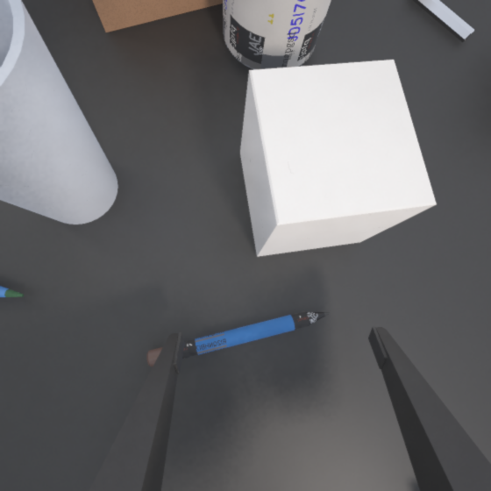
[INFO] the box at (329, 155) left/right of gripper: right
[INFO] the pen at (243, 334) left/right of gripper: left
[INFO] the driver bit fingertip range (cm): 26.4
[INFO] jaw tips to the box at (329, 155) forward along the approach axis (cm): 3.4
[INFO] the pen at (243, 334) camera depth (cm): 16.3
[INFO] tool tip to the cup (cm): 12.1
